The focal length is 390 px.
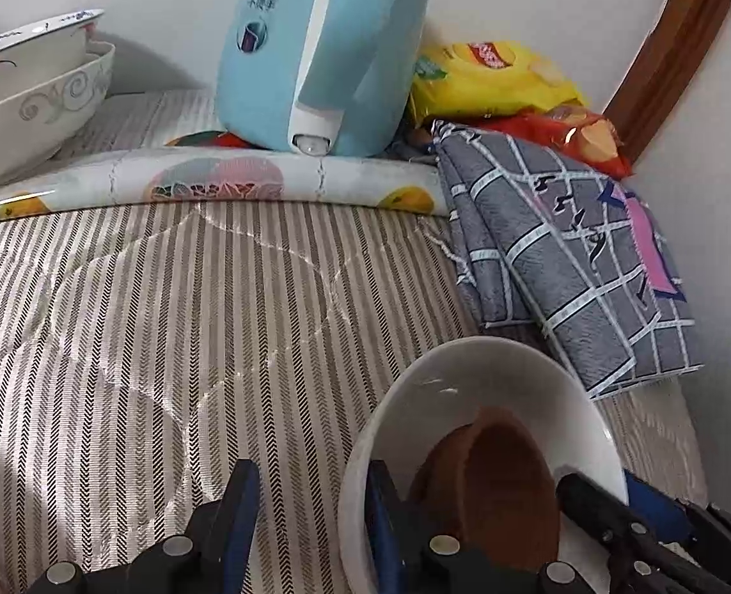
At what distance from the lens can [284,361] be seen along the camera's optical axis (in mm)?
174

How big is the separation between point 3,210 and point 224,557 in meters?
0.240

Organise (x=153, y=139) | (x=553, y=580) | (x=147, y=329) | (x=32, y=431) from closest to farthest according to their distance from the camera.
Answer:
1. (x=553, y=580)
2. (x=32, y=431)
3. (x=147, y=329)
4. (x=153, y=139)

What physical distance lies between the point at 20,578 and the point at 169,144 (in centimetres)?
28.2

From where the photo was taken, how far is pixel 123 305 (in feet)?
0.537

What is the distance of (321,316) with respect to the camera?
195 millimetres

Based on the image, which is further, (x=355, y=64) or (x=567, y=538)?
(x=355, y=64)

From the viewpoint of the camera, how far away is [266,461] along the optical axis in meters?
0.143

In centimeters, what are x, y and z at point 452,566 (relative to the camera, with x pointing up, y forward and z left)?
(-5.3, 6.4, -2.0)

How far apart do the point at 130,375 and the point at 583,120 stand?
39.0cm

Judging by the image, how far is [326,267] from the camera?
0.707ft

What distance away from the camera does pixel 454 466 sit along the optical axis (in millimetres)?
107

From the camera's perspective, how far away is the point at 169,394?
0.147 meters

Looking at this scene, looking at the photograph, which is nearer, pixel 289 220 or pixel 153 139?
pixel 289 220

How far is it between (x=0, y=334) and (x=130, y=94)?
272 millimetres

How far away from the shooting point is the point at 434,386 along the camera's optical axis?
0.137m

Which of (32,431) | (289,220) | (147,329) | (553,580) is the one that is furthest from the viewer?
(289,220)

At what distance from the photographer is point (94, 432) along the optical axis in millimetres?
124

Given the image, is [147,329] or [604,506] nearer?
[604,506]

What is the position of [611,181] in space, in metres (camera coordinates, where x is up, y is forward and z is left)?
(0.106, 0.274, -0.207)

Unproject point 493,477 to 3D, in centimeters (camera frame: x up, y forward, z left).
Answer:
(-6.3, 12.7, -4.9)

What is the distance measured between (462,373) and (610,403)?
0.570 ft

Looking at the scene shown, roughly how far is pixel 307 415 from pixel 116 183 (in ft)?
0.552
